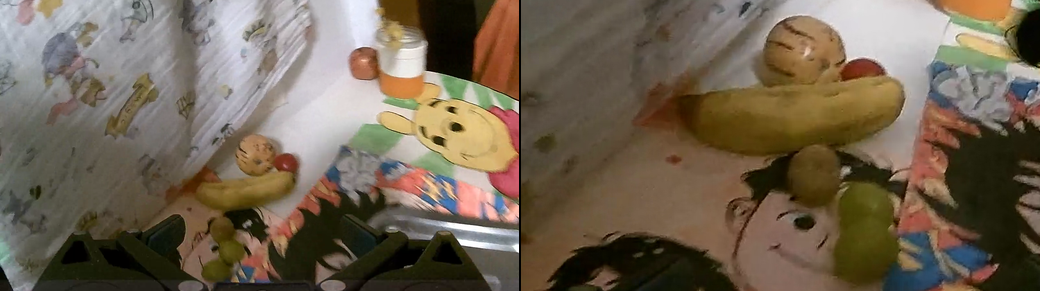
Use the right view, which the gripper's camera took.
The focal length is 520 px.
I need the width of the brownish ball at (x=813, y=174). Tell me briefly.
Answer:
Something like 1.0 inches.
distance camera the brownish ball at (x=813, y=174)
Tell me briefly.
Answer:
Close to 9.3 inches.
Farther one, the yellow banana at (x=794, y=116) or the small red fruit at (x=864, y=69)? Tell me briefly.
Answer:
The small red fruit is the farther one.
